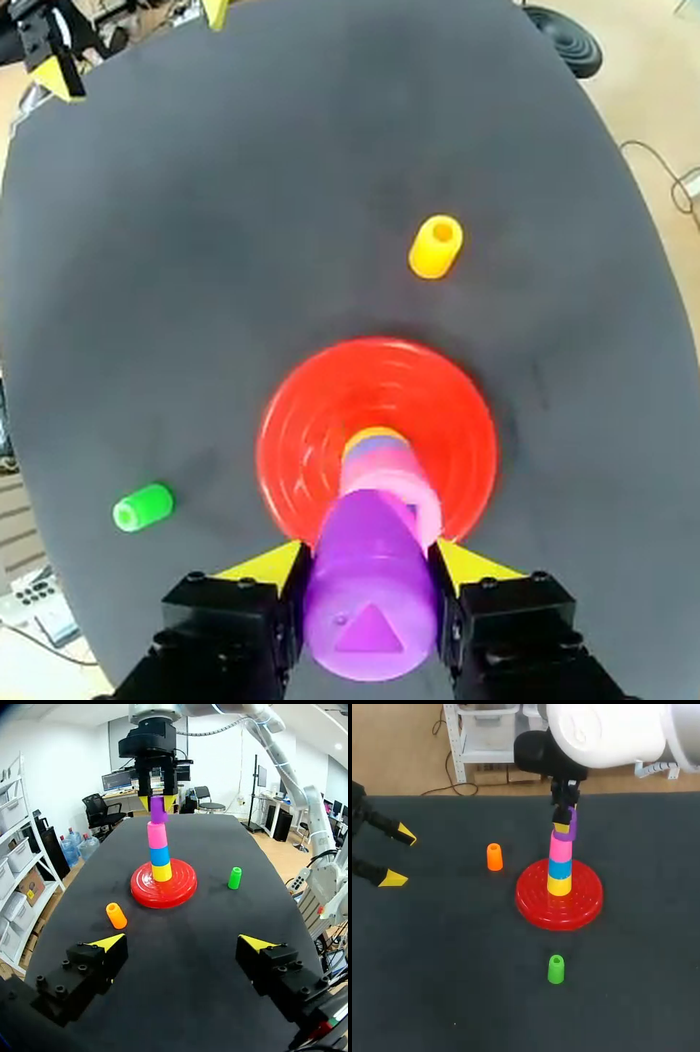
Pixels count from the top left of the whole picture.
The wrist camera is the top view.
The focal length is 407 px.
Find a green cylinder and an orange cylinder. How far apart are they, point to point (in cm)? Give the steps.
Green cylinder: at (142, 509), depth ~ 24.7 cm
Orange cylinder: at (436, 244), depth ~ 24.3 cm
Offset across the image ~ 27.2 cm
Depth offset = 24.7 - 24.3 = 0.4 cm
Distance = sqrt(offset across the image**2 + depth offset**2) = sqrt(27.2**2 + 0.4**2) = 27.2 cm
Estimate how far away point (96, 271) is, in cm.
29.0
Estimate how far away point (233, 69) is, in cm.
29.2
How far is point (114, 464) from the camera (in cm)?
28.8
